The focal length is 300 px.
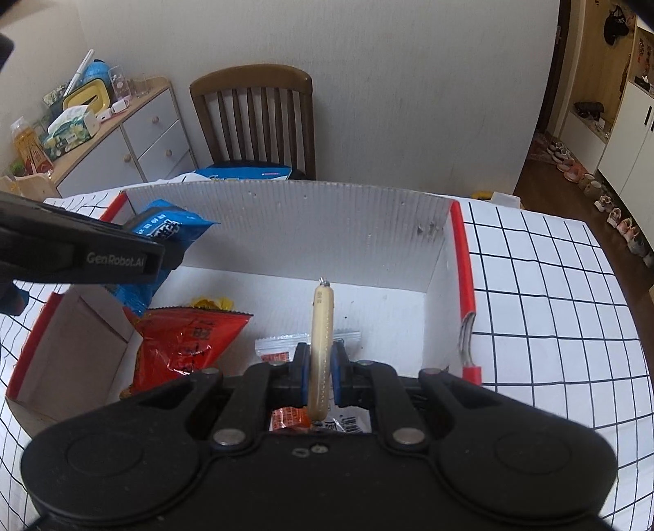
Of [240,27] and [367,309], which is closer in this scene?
[367,309]

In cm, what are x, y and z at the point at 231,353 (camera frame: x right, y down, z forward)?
(-7.3, 6.2, 23.9)

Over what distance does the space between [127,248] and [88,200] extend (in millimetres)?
477

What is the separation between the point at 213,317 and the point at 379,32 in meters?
0.89

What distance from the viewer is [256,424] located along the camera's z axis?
0.201 feet

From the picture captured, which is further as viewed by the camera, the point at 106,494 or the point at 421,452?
the point at 421,452

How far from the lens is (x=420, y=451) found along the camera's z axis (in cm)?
5.2

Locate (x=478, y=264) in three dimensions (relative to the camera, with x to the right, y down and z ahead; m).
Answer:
(0.160, -0.014, 0.278)

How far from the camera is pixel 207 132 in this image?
3.110 feet

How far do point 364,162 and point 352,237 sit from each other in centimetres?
88.9

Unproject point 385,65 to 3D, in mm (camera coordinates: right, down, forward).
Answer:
(194, -634, 729)

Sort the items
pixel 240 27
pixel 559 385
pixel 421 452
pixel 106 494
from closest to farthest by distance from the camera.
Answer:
pixel 106 494, pixel 421 452, pixel 559 385, pixel 240 27

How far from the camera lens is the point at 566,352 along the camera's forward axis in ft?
0.69

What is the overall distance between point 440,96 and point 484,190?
0.43 metres

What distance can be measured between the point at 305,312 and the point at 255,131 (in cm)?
89.0

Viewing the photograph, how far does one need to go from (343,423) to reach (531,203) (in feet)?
6.17

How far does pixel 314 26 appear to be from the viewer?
25.66 inches

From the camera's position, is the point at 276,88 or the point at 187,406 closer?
the point at 187,406

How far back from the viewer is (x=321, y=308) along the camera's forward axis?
0.471 feet

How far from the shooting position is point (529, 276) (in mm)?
265

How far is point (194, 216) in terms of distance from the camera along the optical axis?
7.20 inches

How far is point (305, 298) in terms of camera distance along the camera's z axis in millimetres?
267

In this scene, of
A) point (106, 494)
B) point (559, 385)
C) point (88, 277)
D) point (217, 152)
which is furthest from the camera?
point (217, 152)
